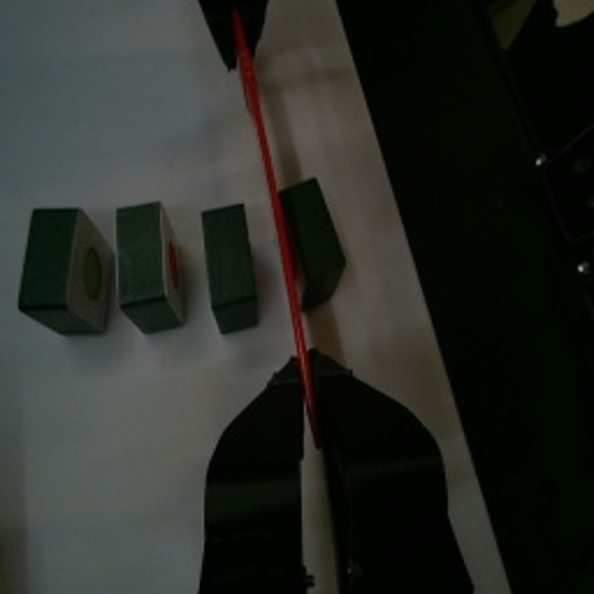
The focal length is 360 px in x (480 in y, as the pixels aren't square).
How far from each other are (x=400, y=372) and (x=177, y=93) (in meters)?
0.17

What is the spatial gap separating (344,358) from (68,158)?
0.558 feet

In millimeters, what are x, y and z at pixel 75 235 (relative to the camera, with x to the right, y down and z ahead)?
(-93, -20, 148)

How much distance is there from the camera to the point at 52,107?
203 mm

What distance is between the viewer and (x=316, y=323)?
0.580 ft

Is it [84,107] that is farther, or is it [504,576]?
[84,107]

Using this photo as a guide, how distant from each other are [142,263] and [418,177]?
14.9 cm

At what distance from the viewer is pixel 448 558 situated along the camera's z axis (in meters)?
0.07

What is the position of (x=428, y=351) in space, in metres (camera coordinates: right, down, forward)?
(0.063, 0.020, 0.174)

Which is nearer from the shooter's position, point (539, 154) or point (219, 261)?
point (219, 261)

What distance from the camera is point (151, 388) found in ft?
0.54

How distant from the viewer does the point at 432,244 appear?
7.50 inches

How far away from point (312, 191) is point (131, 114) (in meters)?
0.12

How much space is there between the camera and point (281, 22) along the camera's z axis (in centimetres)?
22.8

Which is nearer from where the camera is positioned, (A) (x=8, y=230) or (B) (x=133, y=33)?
(A) (x=8, y=230)

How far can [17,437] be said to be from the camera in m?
0.16

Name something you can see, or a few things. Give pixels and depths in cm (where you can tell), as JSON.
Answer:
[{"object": "white cutting board", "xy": [117, 119], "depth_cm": 20.3}, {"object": "red knife", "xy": [274, 196]}, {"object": "end block", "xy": [314, 244], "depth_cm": 14.9}]

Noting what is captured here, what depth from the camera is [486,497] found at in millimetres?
158
